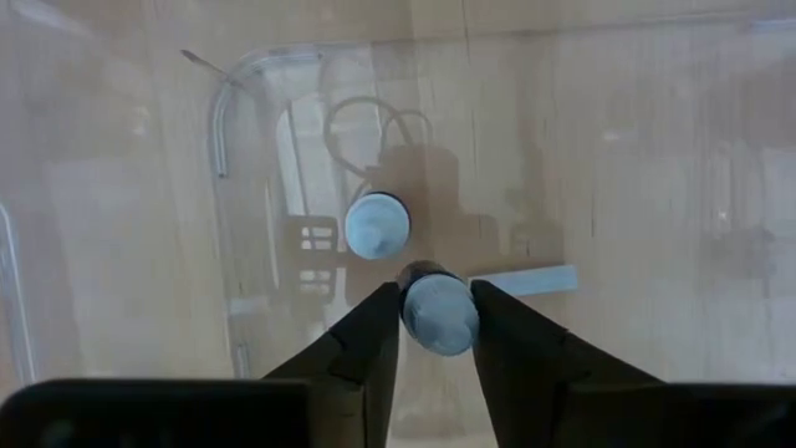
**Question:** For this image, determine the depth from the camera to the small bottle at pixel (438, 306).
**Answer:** approx. 3.6 inches

